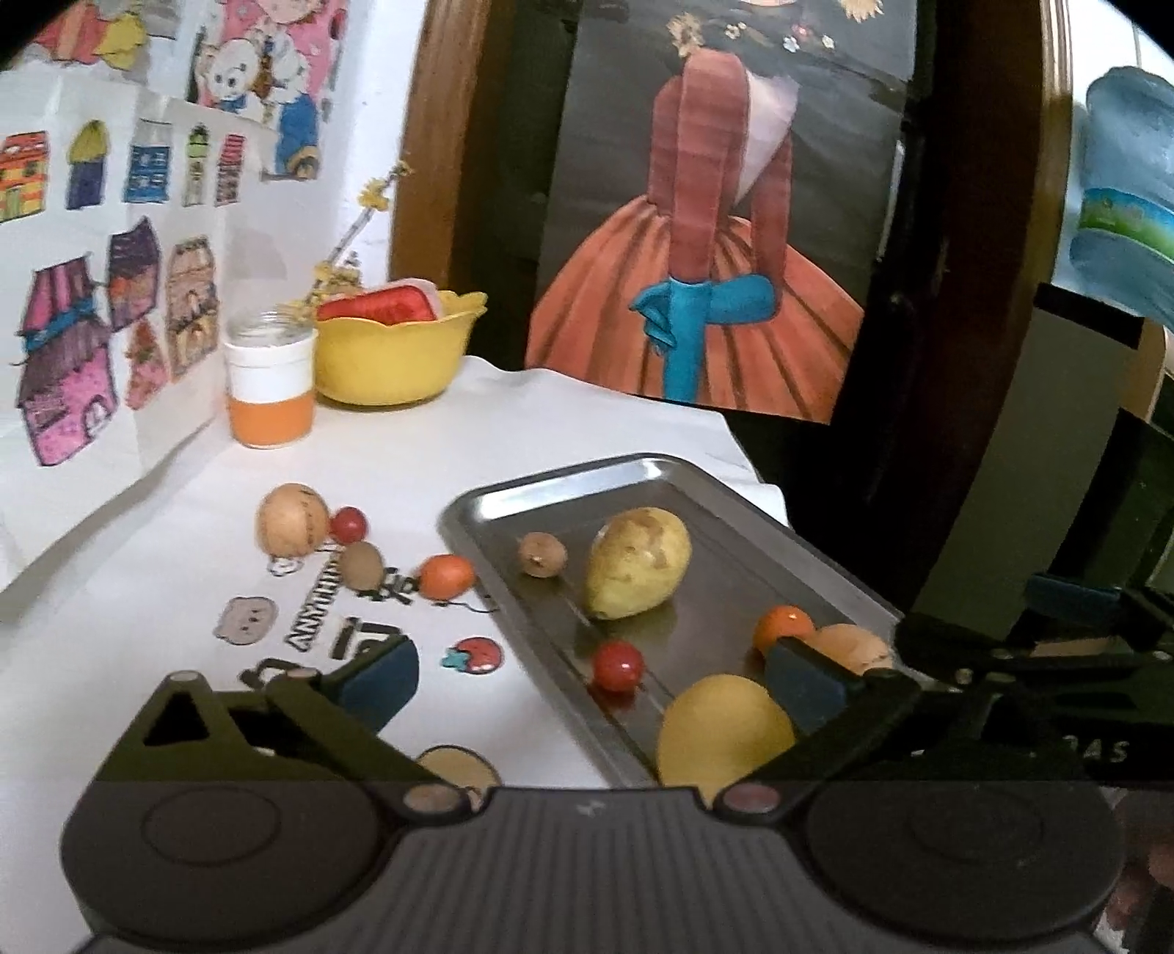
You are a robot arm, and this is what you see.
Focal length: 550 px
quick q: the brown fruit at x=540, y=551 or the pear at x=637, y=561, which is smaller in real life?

The brown fruit.

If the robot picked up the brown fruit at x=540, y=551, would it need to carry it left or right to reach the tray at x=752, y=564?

Right.

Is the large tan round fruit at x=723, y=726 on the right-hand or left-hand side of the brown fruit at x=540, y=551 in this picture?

Right.

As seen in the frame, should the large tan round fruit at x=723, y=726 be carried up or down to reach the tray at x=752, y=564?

Up.

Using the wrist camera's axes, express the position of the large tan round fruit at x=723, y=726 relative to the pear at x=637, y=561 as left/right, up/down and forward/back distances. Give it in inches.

Right: 0.9 inches, down: 2.0 inches, back: 4.0 inches.

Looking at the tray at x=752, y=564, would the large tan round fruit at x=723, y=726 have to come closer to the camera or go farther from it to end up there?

Farther.

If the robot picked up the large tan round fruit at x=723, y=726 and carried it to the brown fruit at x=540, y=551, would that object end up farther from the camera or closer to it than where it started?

Farther.

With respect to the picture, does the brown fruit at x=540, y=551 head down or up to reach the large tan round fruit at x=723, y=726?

Down.

